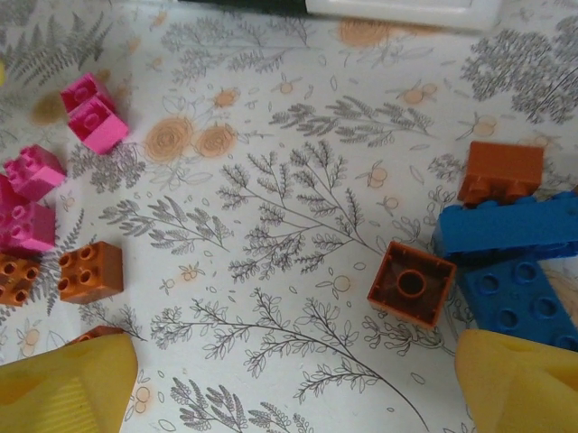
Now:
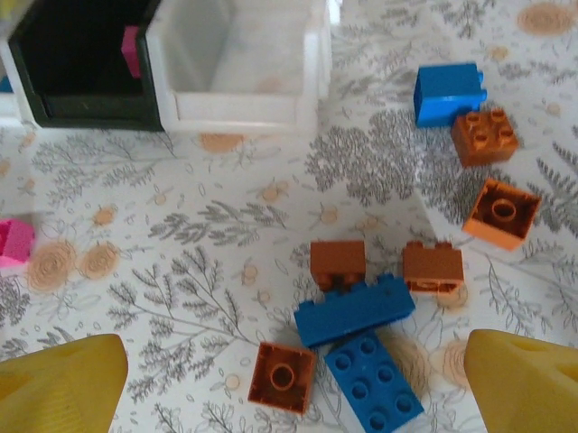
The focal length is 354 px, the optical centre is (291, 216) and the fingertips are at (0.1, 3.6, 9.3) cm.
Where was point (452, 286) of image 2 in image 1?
out of view
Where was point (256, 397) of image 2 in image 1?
[378, 298]
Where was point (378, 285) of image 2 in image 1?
[556, 202]
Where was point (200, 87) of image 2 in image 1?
out of view
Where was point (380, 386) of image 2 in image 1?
[536, 319]
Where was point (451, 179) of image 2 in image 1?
out of view
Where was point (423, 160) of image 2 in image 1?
out of view
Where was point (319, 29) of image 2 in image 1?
out of view
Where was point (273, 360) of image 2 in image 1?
[401, 264]
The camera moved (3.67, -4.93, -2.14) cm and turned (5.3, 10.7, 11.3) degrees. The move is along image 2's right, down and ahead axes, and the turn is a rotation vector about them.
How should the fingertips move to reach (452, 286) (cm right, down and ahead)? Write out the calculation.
Match in image 1: out of view, so can't triangulate
Depth ~ 20.7 cm
Right of the camera = (x - centre x) * depth / focal length = (452 - 291) * 20.7 / 354 = 9.4 cm
Down from the camera = (y - centre y) * depth / focal length = (286 - 216) * 20.7 / 354 = 4.1 cm
From the fingertips = (right, down, depth) - fingertips = (9.4, 4.1, 20.7) - (0.1, 3.6, 9.3) = (9.3, 0.5, 11.4) cm
Would closing now pinch that exact spot? no
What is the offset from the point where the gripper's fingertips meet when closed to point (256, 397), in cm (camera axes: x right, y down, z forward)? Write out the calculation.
Match in image 1: (378, 298)
Lens distortion: small
Corrected for the turn = (378, 298) rotated by (-5.3, -10.7, -11.3) degrees = (329, 318)
Parallax in y = 318 - 397 = -79 px
Pixels from centre = 318 - 216 = 102 px
Depth = (focal length * move down - pixels from centre * move ahead) / parallax = (354 * (-4.93) - 102 * (-2.14)) / (-79) = (-1745.22 - (-218.28)) / (-79) = -1526.94 / (-79) = 19.3 cm
Right of the camera = (x - centre x) * depth / focal length = (256 - 291) * 19.3 / 354 = -1.9 cm
Down from the camera = (y - centre y) * depth / focal length = (397 - 216) * 19.3 / 354 = 9.9 cm
From the fingertips = (right, down, depth) - fingertips = (-1.9, 9.9, 19.3) - (0.1, 3.6, 9.3) = (-2.0, 6.3, 10.0) cm
Would closing now pinch that exact spot? no
